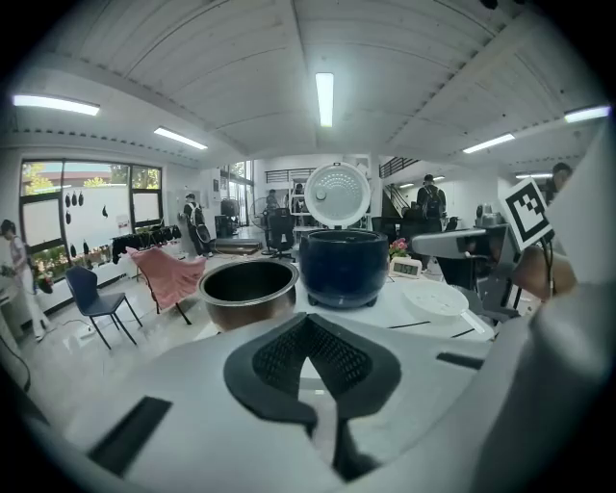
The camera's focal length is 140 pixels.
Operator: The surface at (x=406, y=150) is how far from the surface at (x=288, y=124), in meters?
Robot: 3.098 m
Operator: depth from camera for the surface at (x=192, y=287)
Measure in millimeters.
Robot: 1271 mm
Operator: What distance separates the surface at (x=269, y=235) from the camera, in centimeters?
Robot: 278.3 cm
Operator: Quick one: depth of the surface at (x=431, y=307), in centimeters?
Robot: 37.9 cm
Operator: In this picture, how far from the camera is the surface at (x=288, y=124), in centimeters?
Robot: 231.8 cm
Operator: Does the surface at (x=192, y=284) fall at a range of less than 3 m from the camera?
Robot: Yes
